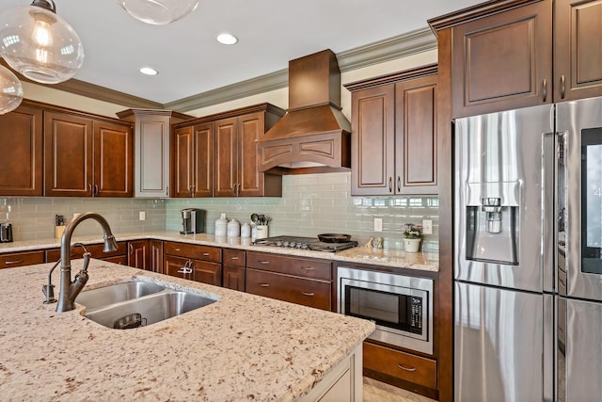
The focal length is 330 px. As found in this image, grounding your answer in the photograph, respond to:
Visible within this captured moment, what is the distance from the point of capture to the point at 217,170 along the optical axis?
12.5ft

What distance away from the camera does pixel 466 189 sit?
6.65ft

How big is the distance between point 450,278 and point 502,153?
822mm

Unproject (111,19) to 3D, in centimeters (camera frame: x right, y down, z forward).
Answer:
(-150, -144, 260)

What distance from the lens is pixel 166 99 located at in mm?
4680

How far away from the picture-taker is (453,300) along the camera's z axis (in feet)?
6.86

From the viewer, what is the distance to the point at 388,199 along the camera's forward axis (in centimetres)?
302

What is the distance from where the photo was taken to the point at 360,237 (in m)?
3.17

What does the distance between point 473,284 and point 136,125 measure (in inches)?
160

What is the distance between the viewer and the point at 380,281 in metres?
2.42

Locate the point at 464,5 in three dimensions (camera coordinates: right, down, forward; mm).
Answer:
(1213, -1454, 2441)

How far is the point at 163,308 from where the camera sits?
1580 millimetres

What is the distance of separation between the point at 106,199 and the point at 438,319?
4.05m

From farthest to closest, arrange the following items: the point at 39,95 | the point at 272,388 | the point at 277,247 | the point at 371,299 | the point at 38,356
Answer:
the point at 39,95 > the point at 277,247 > the point at 371,299 > the point at 38,356 > the point at 272,388

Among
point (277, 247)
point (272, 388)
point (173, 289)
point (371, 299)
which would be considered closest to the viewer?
point (272, 388)

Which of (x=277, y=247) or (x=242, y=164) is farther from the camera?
(x=242, y=164)

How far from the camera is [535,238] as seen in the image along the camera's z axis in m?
1.80

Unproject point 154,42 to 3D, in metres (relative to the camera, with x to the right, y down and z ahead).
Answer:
(-1.33, -1.44, 2.98)

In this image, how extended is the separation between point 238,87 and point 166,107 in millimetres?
1494

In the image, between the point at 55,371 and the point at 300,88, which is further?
the point at 300,88

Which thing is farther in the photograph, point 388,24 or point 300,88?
point 300,88

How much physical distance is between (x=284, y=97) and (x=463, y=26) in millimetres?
2062

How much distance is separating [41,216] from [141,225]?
45.1 inches
